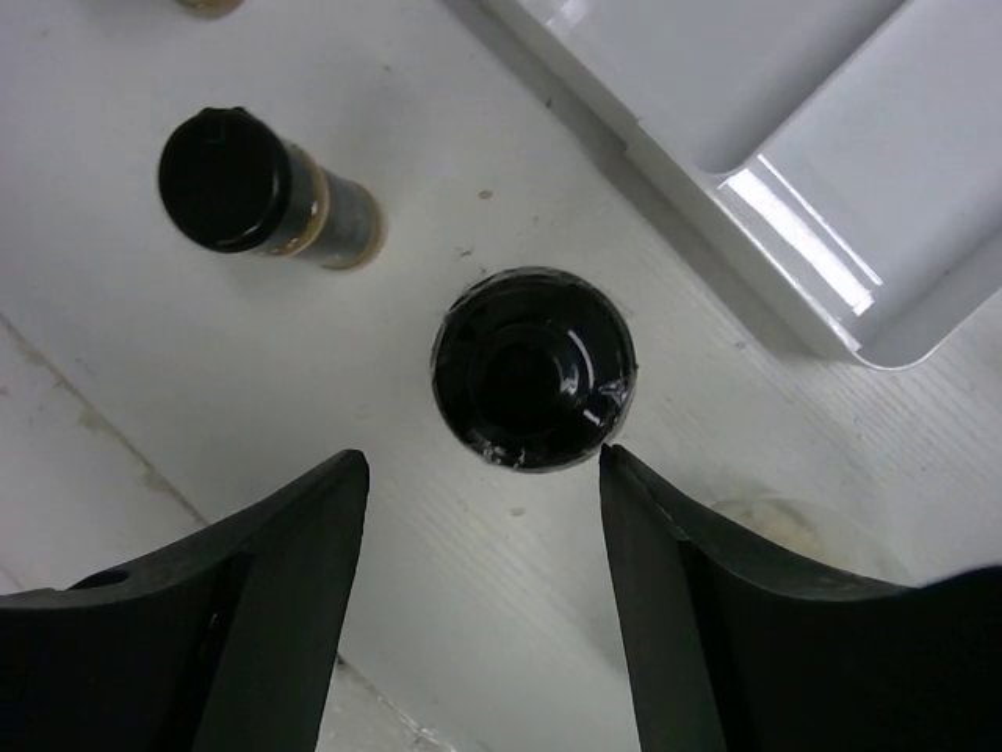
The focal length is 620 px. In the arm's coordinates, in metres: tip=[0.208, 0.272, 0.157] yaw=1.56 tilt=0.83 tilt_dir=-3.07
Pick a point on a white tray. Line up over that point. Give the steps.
White tray: pixel (819, 132)
Where the gripper would land: (489, 449)
Error right in the picture ≈ 0.128 m
Error up in the picture ≈ 0.116 m
Picture right, in the arm's axes = (cos(yaw), sin(yaw)) = (cos(1.56), sin(1.56)) = (0.011, 1.000)
Picture up, in the arm's axes = (-sin(yaw), cos(yaw)) = (-1.000, 0.011)
Move = error right × picture right + error up × picture up = 0.128 × (0.011, 1.000) + 0.116 × (-1.000, 0.011) = (-0.115, 0.129) m
Goal = tip + move = (0.208, 0.272) + (-0.115, 0.129) = (0.093, 0.401) m
Length of the move = √((-0.115)² + 0.129²) = 0.173 m
Lined up already (within 0.02 m)? 0.173 ≥ 0.02, so no
